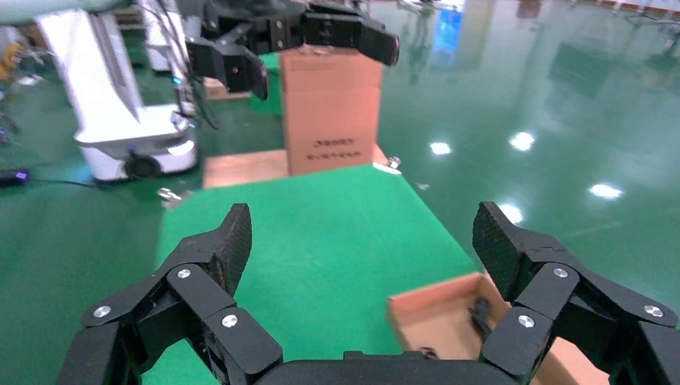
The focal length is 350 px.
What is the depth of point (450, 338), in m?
0.550
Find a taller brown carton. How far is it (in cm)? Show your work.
Location: (333, 79)
Endpoints: (283, 113), (379, 106)
Size in the image = √((379 − 283)² + (113 − 106)²) = 96 px
Real size ≈ 37.6 cm
Distance = focal length × real size / size in the image = 350 × 37.6 / 96 = 137.1 cm
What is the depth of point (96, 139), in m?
1.777
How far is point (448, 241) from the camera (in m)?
0.728
